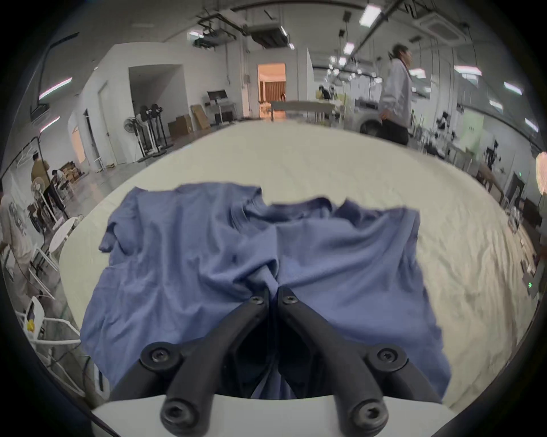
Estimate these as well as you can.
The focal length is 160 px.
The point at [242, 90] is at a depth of 4811 millimetres.
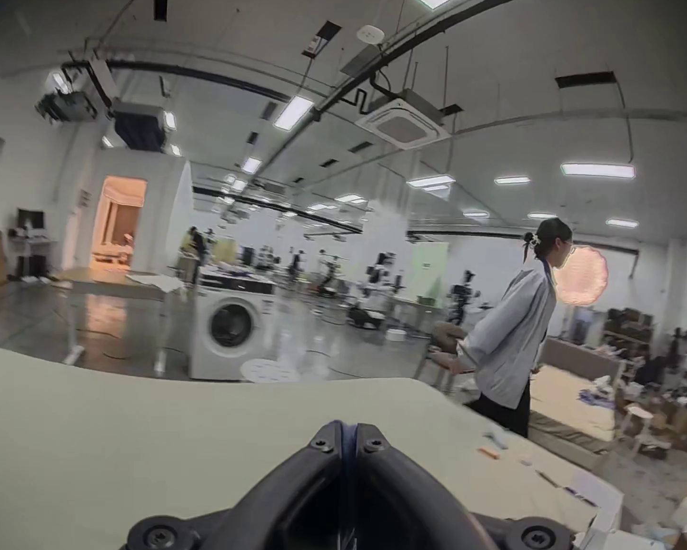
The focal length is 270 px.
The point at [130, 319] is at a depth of 2739 millimetres.
